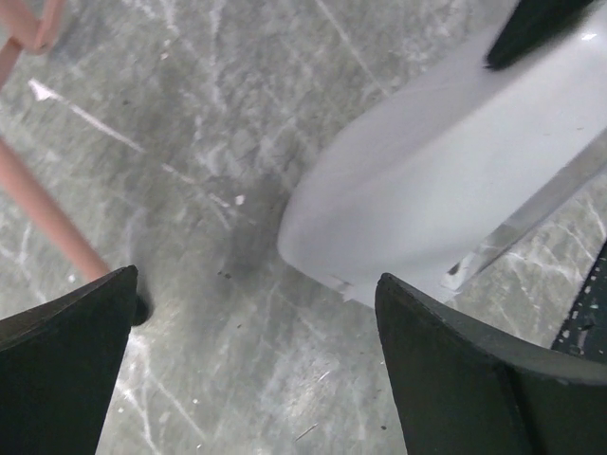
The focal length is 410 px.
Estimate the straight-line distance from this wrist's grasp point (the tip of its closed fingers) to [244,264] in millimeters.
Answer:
142

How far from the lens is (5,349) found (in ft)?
0.237

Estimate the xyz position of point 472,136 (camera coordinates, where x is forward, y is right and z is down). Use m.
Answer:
(0.139, 0.056, -0.030)

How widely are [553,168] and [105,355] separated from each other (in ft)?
0.495

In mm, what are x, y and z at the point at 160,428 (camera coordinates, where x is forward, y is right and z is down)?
(267, -96, 136)

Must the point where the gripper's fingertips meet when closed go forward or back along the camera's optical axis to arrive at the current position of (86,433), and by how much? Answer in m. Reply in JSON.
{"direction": "back", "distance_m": 0.043}

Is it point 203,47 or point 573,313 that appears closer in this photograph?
point 203,47

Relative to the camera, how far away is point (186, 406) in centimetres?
27.1

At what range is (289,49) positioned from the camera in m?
0.312

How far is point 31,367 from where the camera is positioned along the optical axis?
80 millimetres

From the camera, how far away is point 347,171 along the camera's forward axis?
0.666ft

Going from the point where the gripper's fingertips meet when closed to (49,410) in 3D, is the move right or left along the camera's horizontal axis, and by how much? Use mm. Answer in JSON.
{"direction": "left", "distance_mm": 39}

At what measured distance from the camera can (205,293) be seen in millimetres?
282

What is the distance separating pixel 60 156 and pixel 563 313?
0.389 m

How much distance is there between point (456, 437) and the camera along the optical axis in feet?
0.281

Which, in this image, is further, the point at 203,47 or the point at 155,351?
the point at 203,47

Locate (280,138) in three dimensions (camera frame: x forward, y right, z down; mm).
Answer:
(303, -18, -65)

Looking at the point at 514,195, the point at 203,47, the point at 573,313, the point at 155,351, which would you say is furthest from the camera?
the point at 573,313

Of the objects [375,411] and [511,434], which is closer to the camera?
[511,434]

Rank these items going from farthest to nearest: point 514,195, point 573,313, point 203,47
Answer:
1. point 573,313
2. point 203,47
3. point 514,195

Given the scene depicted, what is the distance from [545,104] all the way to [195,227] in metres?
0.221

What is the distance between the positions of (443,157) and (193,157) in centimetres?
19.3

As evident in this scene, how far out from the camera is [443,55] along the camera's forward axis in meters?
0.330

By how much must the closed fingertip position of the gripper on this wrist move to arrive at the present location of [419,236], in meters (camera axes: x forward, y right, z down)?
(0.035, 0.068, -0.014)

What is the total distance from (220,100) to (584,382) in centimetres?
28.7

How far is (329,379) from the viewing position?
0.289 metres

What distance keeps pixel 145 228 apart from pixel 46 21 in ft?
0.463
